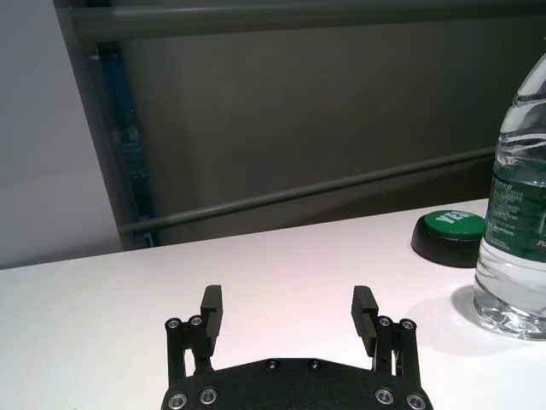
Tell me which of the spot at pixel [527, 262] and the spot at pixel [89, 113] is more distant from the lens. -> the spot at pixel [89, 113]
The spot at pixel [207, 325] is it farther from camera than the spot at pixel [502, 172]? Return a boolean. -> false
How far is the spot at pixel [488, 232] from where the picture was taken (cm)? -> approximately 24.7 cm
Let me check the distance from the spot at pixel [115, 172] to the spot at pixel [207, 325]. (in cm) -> approximately 56.9 cm
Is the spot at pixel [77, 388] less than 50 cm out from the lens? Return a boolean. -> true
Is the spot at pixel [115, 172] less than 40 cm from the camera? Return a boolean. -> false
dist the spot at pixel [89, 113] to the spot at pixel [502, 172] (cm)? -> approximately 48.5 cm
